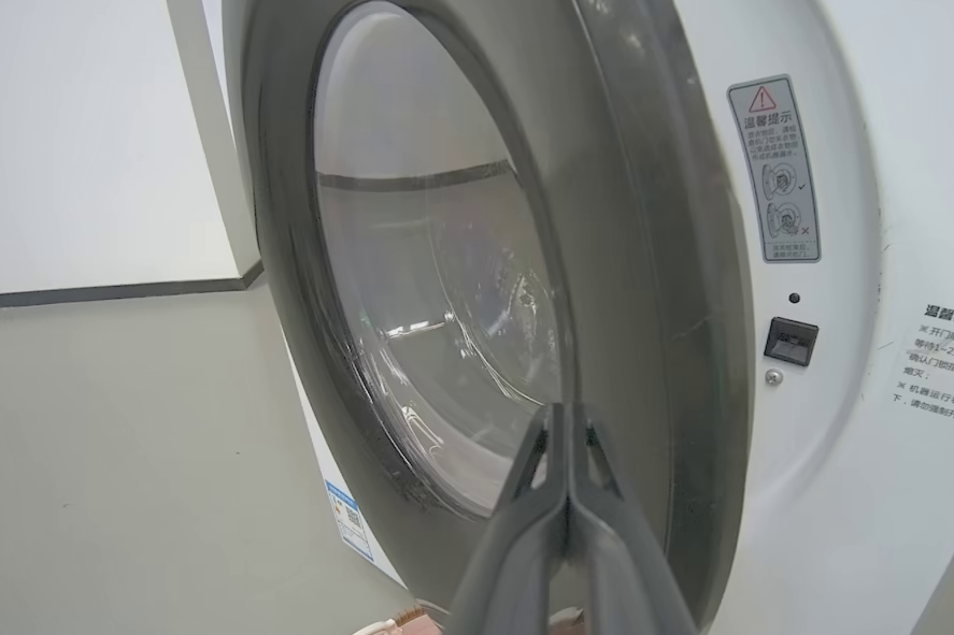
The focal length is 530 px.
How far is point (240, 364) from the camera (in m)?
1.163
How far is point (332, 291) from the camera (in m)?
0.430
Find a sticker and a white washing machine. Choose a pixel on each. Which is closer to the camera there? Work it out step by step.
Sticker: at (762, 100), depth ≈ 23.5 cm
White washing machine: at (685, 221), depth ≈ 13.7 cm
Comparison: 13.7 < 23.5
Answer: white washing machine
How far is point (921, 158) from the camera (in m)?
0.194
